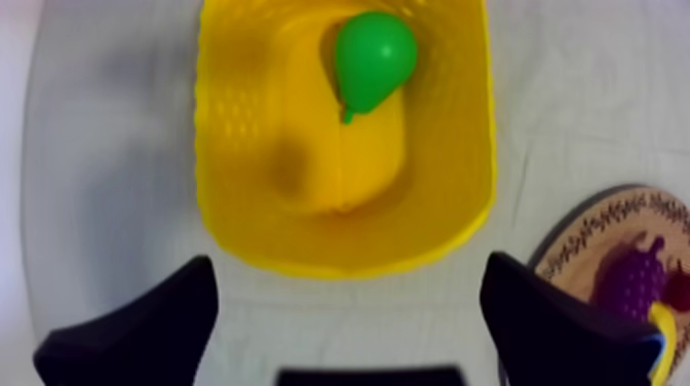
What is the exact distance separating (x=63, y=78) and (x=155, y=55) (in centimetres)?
11.9

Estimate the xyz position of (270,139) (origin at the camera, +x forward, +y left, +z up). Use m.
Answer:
(0.342, 0.064, 0.050)

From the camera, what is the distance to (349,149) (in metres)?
0.353

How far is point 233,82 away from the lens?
28.3 centimetres

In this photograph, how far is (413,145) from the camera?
0.349 metres

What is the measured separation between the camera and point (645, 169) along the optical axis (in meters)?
0.366

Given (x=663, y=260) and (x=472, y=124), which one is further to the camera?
(x=663, y=260)

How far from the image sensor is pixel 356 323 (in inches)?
14.48

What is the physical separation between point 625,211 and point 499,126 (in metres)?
0.182

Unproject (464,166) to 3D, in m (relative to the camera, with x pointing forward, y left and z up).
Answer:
(0.279, -0.087, 0.021)

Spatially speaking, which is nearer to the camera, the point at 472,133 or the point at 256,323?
the point at 472,133

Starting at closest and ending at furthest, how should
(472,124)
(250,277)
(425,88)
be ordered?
(472,124)
(425,88)
(250,277)

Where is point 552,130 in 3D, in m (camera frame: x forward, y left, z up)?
(0.362, -0.214, 0.067)

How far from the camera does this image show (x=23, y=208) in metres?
0.344

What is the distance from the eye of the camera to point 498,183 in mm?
367

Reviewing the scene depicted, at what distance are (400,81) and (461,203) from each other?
0.107m

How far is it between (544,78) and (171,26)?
14.88 inches

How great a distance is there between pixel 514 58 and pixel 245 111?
0.266m

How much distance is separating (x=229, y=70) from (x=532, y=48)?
0.297 meters

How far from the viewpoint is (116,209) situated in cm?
34.9

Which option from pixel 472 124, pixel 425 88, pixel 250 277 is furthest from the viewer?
pixel 250 277

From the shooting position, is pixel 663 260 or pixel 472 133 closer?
pixel 472 133

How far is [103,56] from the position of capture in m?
0.334
